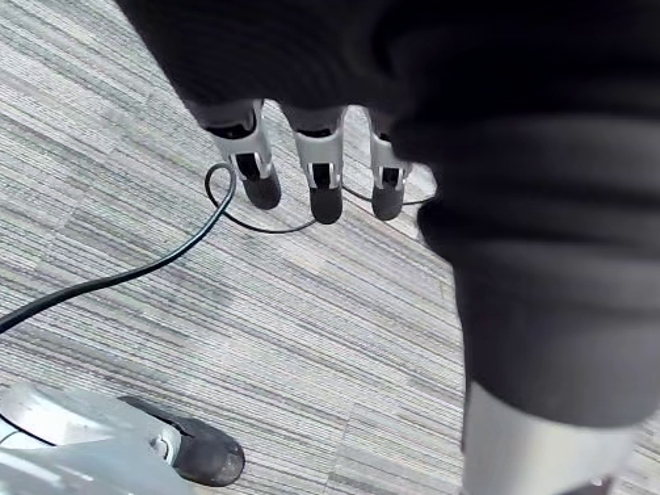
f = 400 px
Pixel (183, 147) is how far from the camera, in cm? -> ~61.3 cm
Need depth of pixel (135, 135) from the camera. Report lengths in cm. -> ~59.6 cm
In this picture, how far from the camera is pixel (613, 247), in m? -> ~0.042 m
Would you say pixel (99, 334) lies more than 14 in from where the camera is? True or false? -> True
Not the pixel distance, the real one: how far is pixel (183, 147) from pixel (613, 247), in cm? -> ~63.7 cm
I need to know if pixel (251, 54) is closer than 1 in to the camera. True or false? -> False
